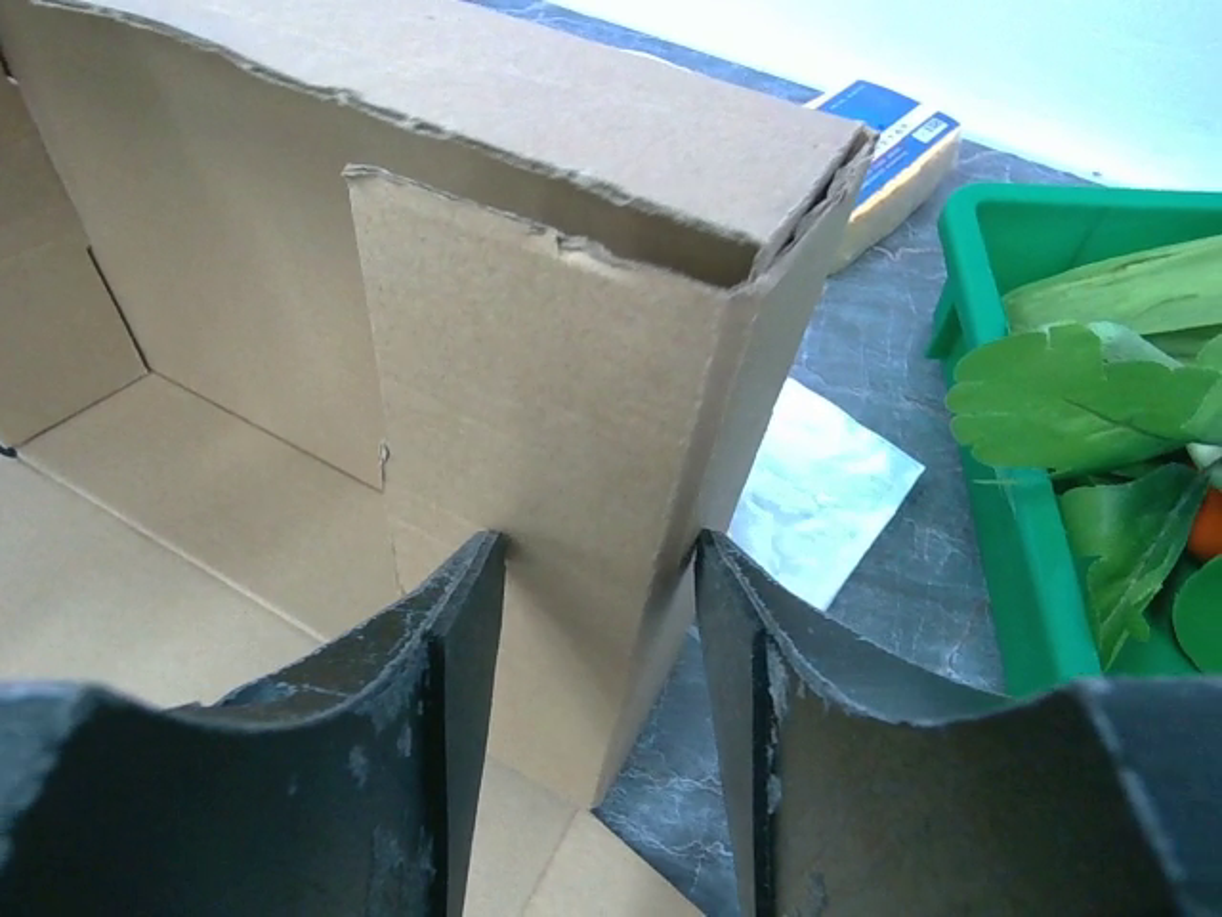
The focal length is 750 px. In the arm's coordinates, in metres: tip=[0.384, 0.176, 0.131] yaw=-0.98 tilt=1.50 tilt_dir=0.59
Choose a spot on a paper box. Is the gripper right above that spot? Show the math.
Paper box: pixel (535, 383)
Where the gripper would land: (596, 551)
Offset right in the picture ≈ -0.010 m
Offset up in the picture ≈ 0.007 m
Picture right, in the arm's axes = (cos(yaw), sin(yaw)) = (cos(-0.98), sin(-0.98)) = (0.557, -0.830)
Picture up, in the arm's axes = (-sin(yaw), cos(yaw)) = (0.830, 0.557)
Move = offset right * picture right + offset up * picture up = -0.010 * (0.557, -0.830) + 0.007 * (0.830, 0.557) = (0.000, 0.012) m
Target = tip + move = (0.384, 0.176) + (0.000, 0.012) = (0.384, 0.188) m
Length of the move = sqrt(0.000^2 + 0.012^2) = 0.012 m
Lined up (within 0.02 m)? 0.012 < 0.02, so yes
